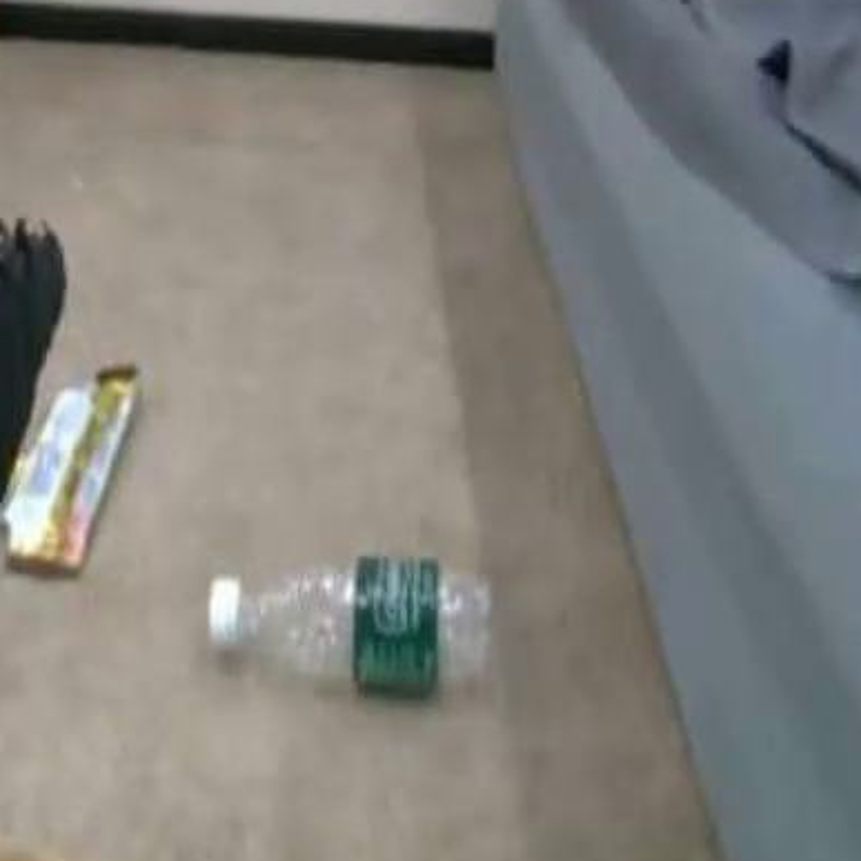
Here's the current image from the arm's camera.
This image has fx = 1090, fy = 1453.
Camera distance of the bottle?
Roughly 26.5 inches
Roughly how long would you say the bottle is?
Roughly 7.3 inches
